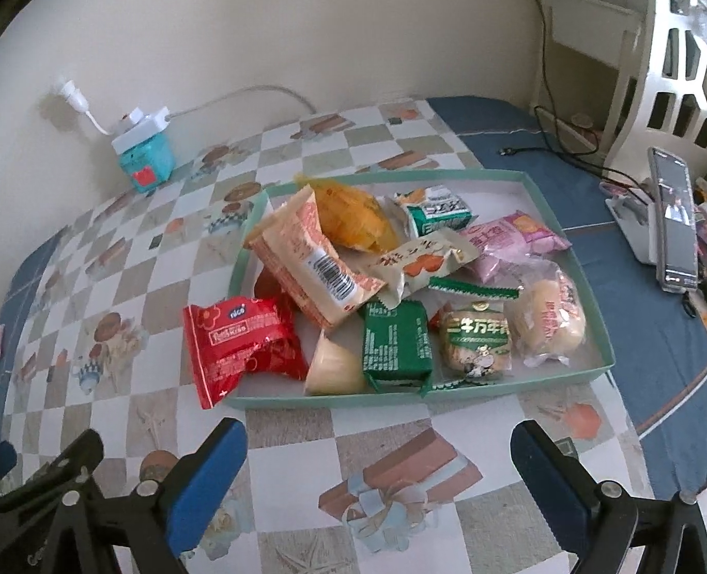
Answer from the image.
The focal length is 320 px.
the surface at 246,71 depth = 431 millimetres
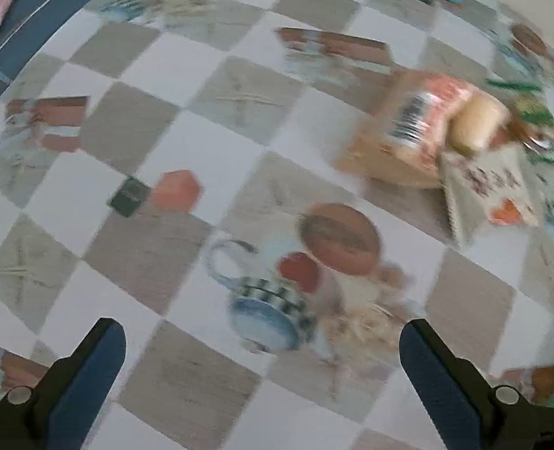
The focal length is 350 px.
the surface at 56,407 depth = 59 millimetres
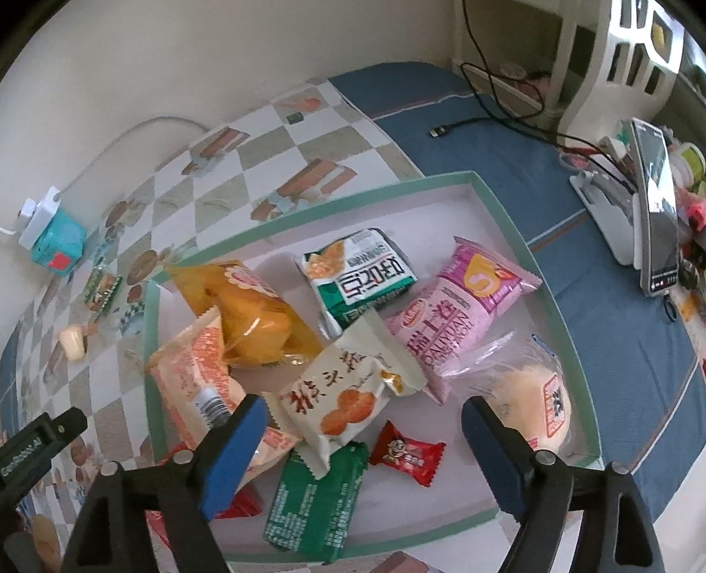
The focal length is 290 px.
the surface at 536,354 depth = 132 millimetres
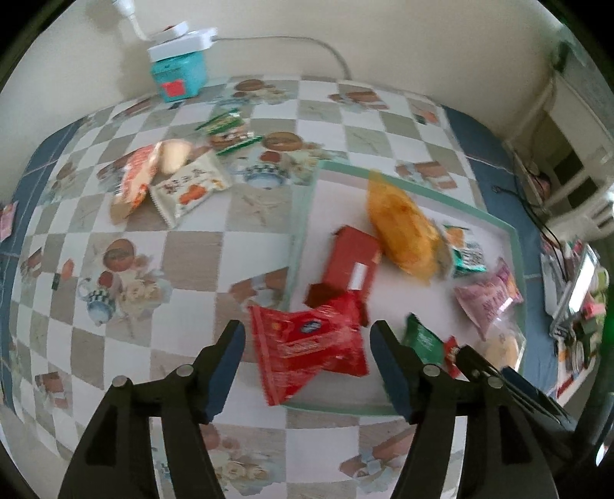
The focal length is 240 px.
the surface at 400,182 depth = 235 millimetres
